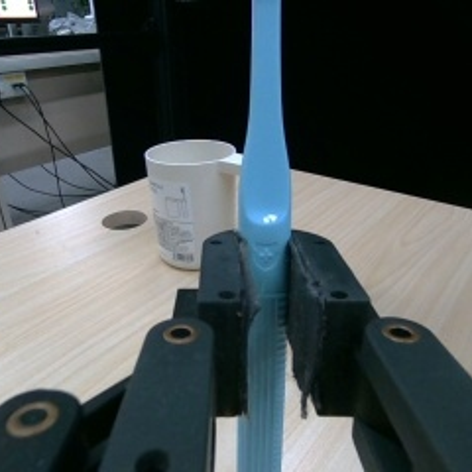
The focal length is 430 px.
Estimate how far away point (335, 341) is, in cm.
7.6
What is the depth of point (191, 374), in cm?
6.1
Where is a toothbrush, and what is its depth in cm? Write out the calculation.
Pixel: (266, 172)
Edge pixels: (240, 236), (288, 236)
Span in the image = 288 - 240 = 48 px
Physical span ~ 1.1 cm
Depth = focal length * physical span / span in the image = 430 * 1.1 / 48 = 9.9 cm
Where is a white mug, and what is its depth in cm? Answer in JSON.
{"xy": [193, 166], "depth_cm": 32.5}
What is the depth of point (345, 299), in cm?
7.4
